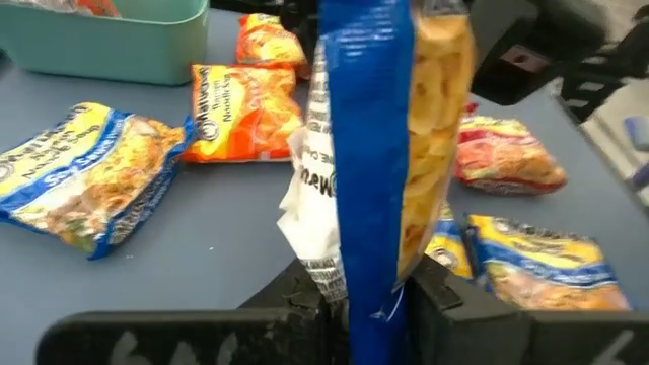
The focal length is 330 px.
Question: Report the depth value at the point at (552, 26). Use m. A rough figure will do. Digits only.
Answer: 0.15

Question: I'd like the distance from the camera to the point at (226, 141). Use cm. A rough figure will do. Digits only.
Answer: 28

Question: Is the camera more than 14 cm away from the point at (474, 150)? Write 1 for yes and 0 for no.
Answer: 1

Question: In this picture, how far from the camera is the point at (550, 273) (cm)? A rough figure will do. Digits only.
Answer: 26

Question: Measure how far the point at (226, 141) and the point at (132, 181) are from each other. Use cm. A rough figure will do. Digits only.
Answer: 8

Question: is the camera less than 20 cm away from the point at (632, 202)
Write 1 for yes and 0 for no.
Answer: 0

